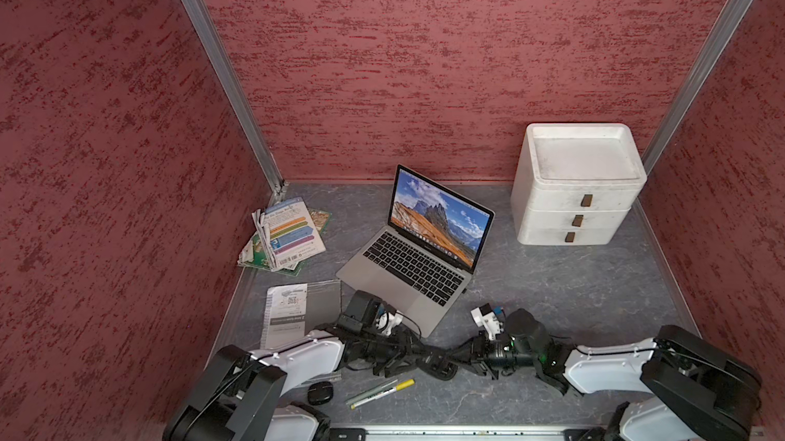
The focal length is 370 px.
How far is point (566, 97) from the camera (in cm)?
102.6
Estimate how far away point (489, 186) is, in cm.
124.6
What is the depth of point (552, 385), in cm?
65.6
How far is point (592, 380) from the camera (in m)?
0.59
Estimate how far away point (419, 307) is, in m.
0.95
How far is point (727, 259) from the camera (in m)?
0.88
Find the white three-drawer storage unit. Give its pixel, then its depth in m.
(571, 184), 0.896 m
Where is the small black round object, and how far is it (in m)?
(324, 389), 0.811 m
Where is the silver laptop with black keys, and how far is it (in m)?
(435, 238), 1.023 m
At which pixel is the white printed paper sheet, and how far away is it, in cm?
(285, 321), 91.6 cm
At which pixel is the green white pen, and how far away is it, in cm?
(382, 387), 81.9 cm
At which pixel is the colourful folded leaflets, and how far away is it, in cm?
(286, 234), 108.2 cm
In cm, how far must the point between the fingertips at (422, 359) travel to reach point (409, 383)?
5.6
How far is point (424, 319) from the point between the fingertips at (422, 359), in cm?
10.9
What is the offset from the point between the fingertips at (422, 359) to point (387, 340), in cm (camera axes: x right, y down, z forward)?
-7.1, -6.4, -6.2
